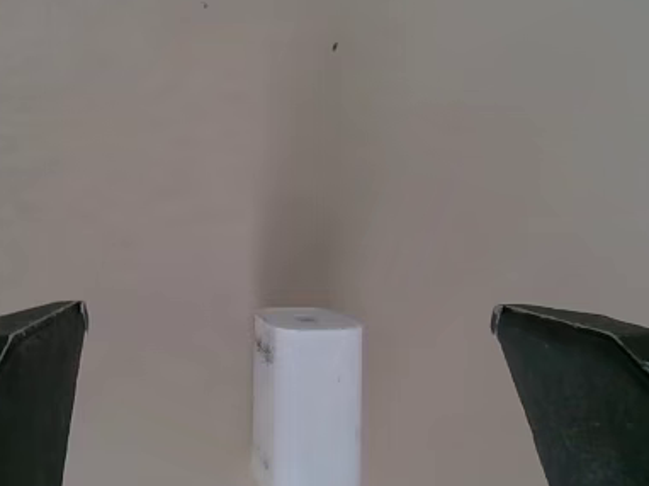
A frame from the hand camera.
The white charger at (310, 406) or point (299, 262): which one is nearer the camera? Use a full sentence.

Checking the white charger at (310, 406) against point (299, 262), the one with less depth is the white charger at (310, 406).

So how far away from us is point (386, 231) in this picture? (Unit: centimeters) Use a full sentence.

The z-distance from the camera to point (386, 231) is 21.4 cm.

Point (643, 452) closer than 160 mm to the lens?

yes

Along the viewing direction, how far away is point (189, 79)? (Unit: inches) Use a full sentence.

Point (189, 79) is at a depth of 7.6 in.

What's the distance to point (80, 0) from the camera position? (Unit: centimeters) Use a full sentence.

Seen from the camera, point (80, 0) lies at a depth of 18.0 cm.

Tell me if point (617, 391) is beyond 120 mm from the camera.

no

